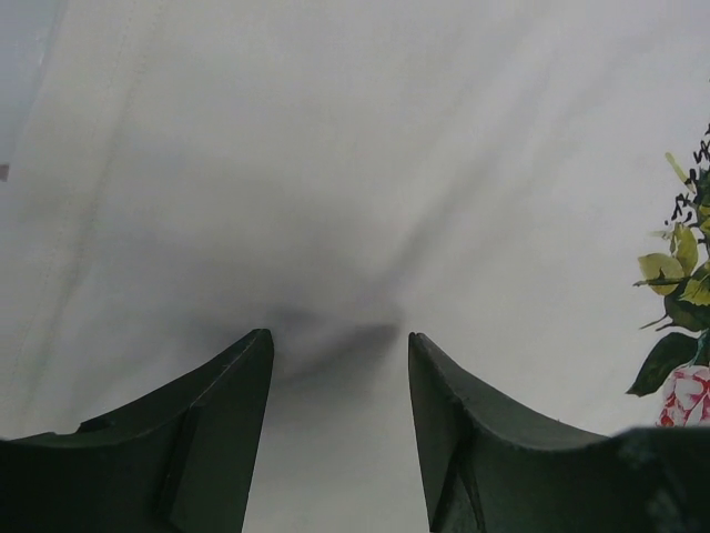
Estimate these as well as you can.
- If I'm looking through this camera, how far away is point (382,455)? Give it in mm. Return JSON.
- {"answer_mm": 175}
- how far is it point (445,54) to point (382,455)
Give it in mm. Return JSON.
- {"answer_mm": 154}
- Give me the range from the camera to point (445,54). Give it in mm. Return JSON.
- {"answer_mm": 149}
- the depth at point (609,32)? Give it in mm. Return JSON.
- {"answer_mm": 167}
- does point (50,90) sit further than 200 mm away from the lens
Return JSON.
- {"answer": false}
